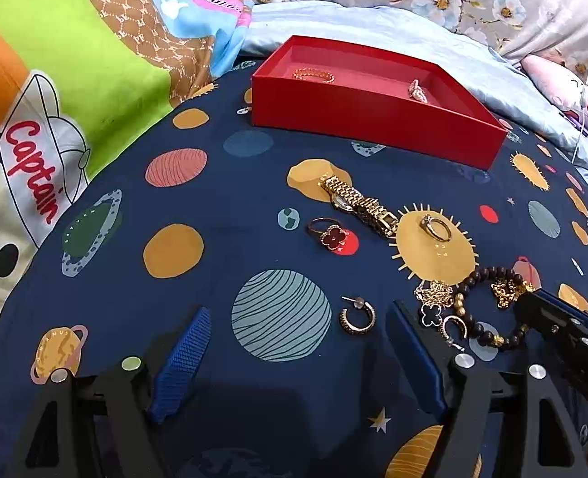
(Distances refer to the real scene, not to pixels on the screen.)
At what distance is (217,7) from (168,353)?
1.862 ft

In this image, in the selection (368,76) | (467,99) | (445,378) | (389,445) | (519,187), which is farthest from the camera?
(368,76)

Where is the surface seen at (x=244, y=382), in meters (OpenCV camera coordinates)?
(-0.021, 0.061, 0.107)

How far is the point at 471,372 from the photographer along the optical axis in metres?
0.063

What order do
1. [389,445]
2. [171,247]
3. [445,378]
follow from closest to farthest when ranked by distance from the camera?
1. [445,378]
2. [389,445]
3. [171,247]

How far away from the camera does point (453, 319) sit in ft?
0.426

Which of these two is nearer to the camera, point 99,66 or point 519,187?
point 99,66

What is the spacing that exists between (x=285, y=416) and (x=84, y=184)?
0.730ft

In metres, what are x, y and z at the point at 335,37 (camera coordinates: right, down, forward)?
(0.076, -0.370, 0.413)

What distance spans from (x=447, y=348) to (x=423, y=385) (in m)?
0.014

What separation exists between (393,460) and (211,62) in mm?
445

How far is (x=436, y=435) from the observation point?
0.092 m

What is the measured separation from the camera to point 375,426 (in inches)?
3.81

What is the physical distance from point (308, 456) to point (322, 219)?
5.10 inches

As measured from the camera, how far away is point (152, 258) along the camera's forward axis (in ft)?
0.459

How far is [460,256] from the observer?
16.0 cm

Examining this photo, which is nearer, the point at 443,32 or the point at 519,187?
the point at 519,187

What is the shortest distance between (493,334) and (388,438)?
0.082m

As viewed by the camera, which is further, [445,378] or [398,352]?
[398,352]

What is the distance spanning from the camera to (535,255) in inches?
6.49

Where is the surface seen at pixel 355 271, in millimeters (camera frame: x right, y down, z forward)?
(33, 18, 148)

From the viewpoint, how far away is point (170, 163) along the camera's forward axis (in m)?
0.194

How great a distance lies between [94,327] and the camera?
110 mm
